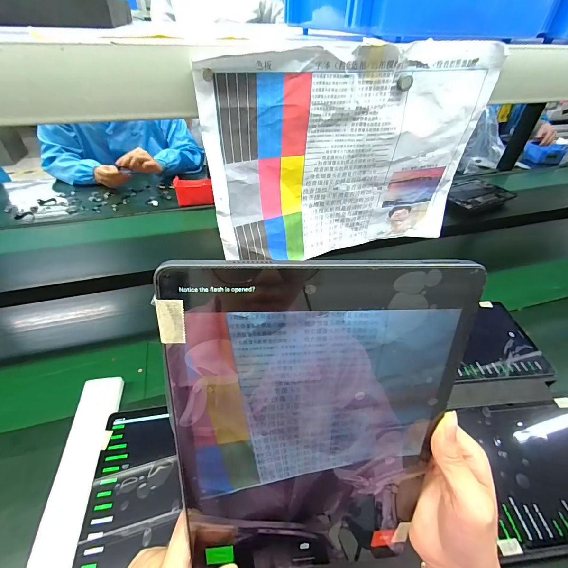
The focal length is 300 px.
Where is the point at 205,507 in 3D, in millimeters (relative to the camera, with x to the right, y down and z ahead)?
(-104, 295, 401)

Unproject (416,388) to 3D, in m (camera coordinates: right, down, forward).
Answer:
(0.080, 0.063, 0.184)

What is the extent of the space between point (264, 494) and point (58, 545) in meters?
0.23

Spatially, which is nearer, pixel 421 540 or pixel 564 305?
pixel 421 540

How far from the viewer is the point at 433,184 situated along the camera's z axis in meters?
0.38

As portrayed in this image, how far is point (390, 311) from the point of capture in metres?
0.16

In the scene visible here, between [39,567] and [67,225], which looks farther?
[67,225]

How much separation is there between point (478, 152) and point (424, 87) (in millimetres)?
1444

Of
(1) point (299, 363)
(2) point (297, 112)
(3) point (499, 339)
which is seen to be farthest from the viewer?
(3) point (499, 339)

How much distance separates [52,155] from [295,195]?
1.18 m

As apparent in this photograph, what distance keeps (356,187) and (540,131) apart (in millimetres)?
2038

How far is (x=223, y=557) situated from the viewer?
12.83 inches

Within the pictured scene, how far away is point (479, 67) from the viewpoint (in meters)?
0.29

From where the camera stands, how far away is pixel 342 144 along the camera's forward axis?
0.994 ft

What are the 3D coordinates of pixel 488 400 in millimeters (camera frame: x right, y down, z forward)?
(343, 196, 510)

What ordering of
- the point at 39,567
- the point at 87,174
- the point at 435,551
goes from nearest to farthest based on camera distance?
the point at 435,551 < the point at 39,567 < the point at 87,174

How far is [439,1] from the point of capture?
33.3 centimetres

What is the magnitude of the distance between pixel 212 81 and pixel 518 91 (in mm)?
342

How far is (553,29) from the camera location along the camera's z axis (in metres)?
0.31

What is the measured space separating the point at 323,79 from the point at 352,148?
0.232ft

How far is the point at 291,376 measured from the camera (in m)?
0.17

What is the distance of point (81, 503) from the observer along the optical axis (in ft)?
1.16

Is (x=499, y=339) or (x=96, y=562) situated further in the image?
(x=499, y=339)
